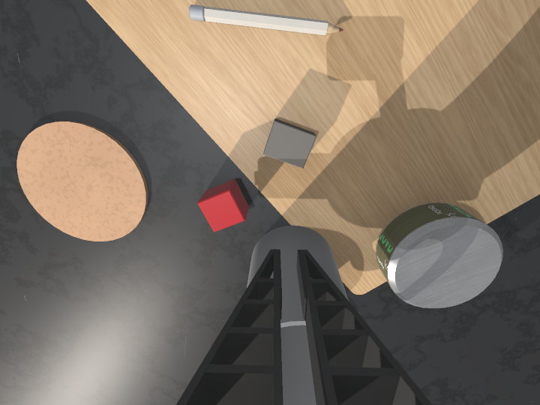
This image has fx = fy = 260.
**What's the spatial distance between the coaster at (82,181) and pixel (133,34) in millimeters?**
119 millimetres.

**Note to self: check how much farther the can at (438,255) is from the camera than the pencil at (262,20). [millimeters]**
31 millimetres.

**how far is the pencil at (262,20) from the cube at (223,205) in real life
[millimeters]**
123 millimetres.

**How far away does pixel (133,34) sit from the point where this was shot in millimeters?**
174 millimetres.

**Tell me the distance from the viewpoint to the coaster at (82,181). [millimeters]**
212 millimetres.

**How far away does the block at (289,143) sit from the point where this was shot in millimeters?**
182 millimetres.

